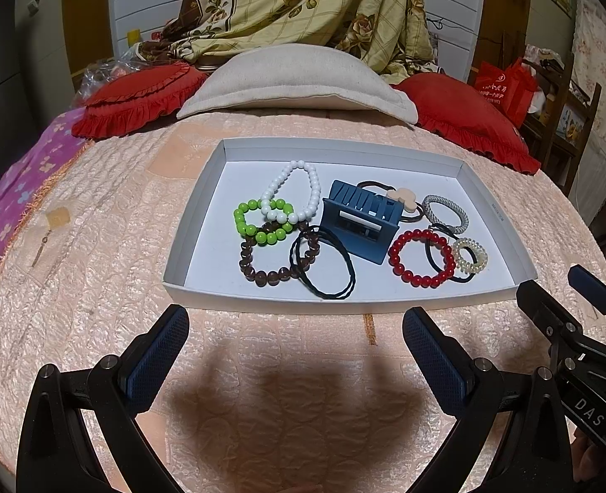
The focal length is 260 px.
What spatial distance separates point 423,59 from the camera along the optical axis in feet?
2.558

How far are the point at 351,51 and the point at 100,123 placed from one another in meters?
0.874

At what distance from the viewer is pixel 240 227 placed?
0.220 m

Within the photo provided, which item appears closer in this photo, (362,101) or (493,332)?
(493,332)

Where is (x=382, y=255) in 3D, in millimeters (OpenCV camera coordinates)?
(68, 8, 213)

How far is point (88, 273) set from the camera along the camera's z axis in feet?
0.605

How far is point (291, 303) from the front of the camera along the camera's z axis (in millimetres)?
166

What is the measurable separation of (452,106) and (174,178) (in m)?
0.535

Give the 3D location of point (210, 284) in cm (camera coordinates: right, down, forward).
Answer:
(-7.4, 3.1, 19.4)

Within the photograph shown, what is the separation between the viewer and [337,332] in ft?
0.581

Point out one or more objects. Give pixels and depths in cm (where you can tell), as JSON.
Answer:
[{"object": "white tray", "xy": [199, 200], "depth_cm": 22.8}, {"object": "white bracelet", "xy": [293, 198]}, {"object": "black hair tie", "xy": [323, 267]}, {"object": "brown bracelet", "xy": [257, 269]}, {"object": "blue clip", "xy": [359, 221], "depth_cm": 19.9}, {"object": "peach bedspread", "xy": [299, 405], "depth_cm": 14.1}]

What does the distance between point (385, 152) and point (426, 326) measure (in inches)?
10.51

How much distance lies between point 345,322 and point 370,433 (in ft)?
0.275

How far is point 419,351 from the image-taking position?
9.0cm

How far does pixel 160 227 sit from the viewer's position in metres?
0.229

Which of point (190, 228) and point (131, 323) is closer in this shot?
point (131, 323)

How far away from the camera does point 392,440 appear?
12.5 centimetres

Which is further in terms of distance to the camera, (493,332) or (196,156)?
(196,156)
